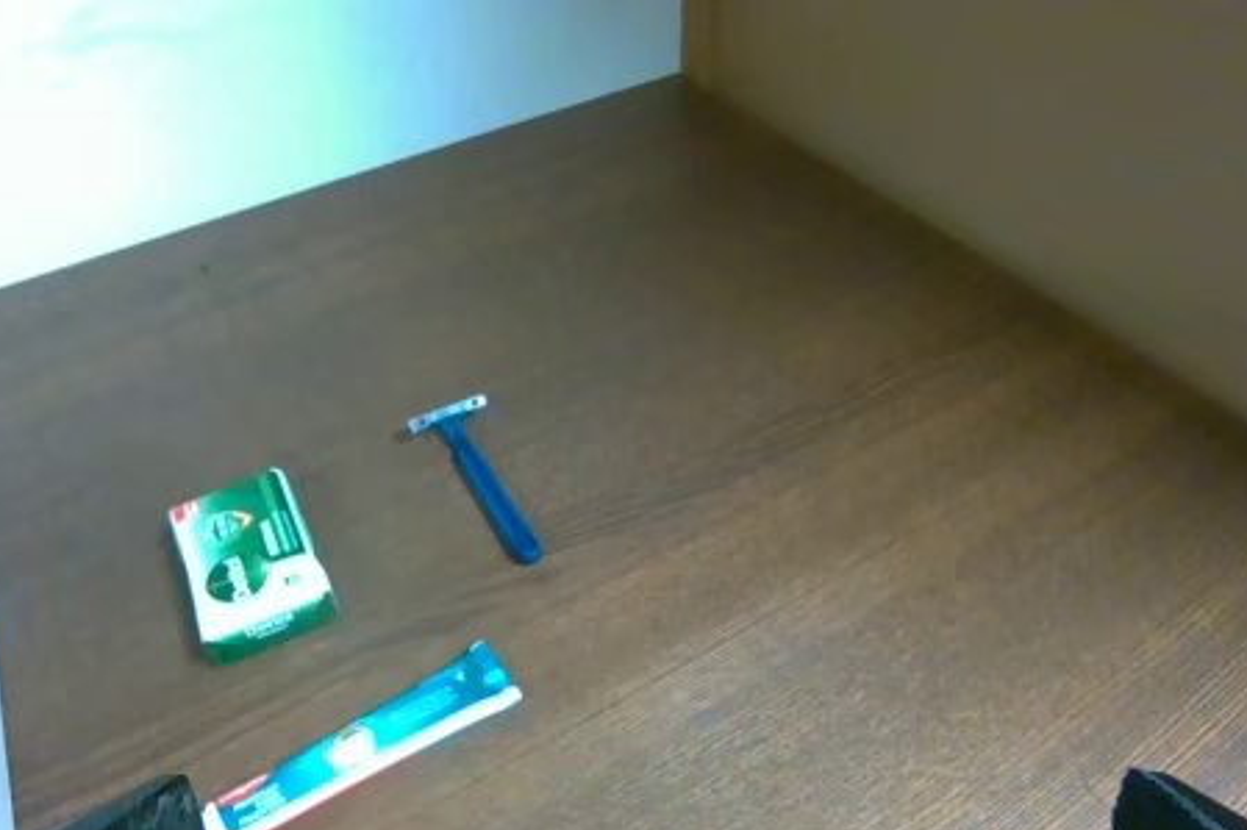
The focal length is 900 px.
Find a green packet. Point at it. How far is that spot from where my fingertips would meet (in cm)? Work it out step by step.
Where the fingertips would meet: pixel (634, 828), depth ~ 9.5 cm
Green packet: pixel (259, 584), depth ~ 40.2 cm
Ahead = object depth - fingertip depth = 40.2 - 9.5 = 30.7 cm
Right of the fingertips ~ -16.8 cm
Down from the fingertips ~ 0.4 cm
Distance = sqrt(ahead**2 + right**2 + down**2) = sqrt(30.7**2 + (-16.8)**2 + 0.4**2) = 35.0 cm
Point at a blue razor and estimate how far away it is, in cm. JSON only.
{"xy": [442, 417], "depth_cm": 50.0}
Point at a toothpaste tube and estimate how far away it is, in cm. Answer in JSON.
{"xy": [467, 692], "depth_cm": 38.4}
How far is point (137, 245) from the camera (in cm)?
63.7
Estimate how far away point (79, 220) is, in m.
0.61
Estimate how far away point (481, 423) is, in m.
0.51
